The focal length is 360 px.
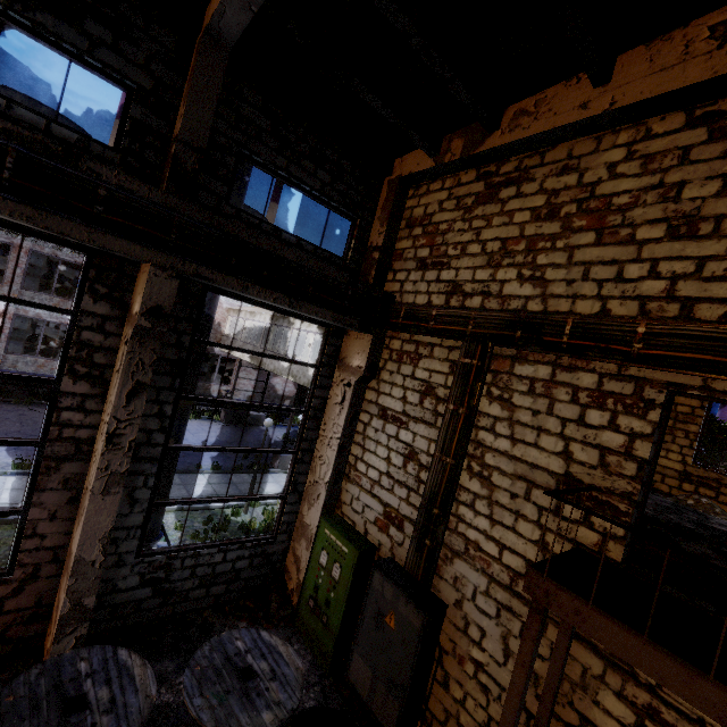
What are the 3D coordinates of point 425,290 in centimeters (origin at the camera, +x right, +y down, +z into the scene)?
(128, -152, 753)

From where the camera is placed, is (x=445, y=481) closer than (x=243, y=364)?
Yes

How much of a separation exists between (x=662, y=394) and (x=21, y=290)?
26552 mm

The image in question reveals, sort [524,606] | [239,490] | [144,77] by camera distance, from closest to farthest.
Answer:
1. [524,606]
2. [144,77]
3. [239,490]

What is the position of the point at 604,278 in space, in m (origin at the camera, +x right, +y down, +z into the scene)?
(3.35, -1.18, 5.05)

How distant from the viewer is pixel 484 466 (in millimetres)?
5852

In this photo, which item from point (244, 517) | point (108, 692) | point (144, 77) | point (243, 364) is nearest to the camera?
point (108, 692)

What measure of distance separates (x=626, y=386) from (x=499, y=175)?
14.3 feet

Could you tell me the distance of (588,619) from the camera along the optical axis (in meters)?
3.32

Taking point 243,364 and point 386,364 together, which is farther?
point 243,364

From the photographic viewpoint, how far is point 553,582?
11.8ft

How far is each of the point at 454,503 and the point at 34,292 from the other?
2427 cm

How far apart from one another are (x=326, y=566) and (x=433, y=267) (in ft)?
21.3

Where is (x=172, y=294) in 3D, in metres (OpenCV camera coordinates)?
(-2.81, -1.01, 5.34)

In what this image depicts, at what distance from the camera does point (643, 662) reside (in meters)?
3.00

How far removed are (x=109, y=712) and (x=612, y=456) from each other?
21.4 feet

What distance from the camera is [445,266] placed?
7238 mm

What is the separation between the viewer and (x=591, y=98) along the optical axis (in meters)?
5.27

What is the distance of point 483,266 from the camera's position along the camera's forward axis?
6.58m

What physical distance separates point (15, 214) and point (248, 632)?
642 cm

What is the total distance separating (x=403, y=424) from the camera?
23.9 feet

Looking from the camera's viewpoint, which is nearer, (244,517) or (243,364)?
(244,517)

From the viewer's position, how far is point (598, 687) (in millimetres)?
4289
